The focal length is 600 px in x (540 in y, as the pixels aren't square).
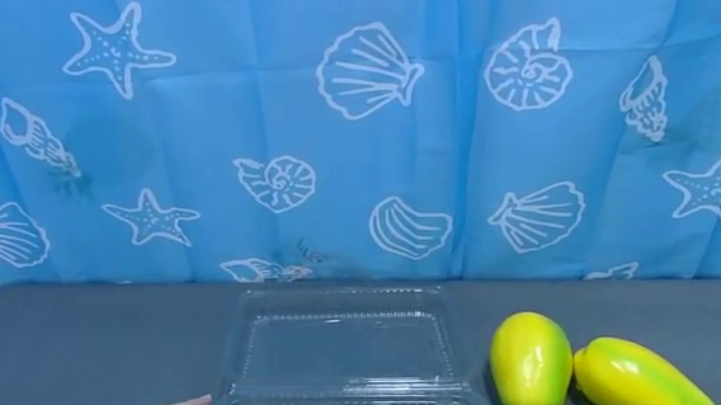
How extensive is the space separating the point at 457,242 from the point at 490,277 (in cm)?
7.2

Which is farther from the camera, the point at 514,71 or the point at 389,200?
the point at 389,200

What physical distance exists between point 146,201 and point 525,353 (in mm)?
419

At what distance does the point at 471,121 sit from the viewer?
0.604 m

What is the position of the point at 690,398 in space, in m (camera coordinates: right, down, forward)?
(0.262, 0.174, 0.495)

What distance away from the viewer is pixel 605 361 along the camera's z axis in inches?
20.58

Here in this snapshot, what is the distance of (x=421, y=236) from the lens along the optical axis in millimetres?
665

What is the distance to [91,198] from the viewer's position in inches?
25.65

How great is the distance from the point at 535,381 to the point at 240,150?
366 mm

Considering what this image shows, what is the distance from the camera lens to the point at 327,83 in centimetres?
57.2

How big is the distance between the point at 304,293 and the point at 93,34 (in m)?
0.365

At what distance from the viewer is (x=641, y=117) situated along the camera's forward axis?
592 millimetres

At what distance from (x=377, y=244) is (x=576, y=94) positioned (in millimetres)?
263

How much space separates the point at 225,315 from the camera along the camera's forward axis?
62.3 cm

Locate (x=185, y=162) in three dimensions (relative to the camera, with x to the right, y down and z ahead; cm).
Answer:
(-18.3, -4.6, 61.9)

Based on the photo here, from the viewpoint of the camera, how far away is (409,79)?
574 mm

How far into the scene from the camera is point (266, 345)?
59.5cm

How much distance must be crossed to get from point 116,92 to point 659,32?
48.5cm

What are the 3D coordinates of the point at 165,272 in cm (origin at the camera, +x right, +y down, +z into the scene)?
(-23.9, 9.5, 71.9)
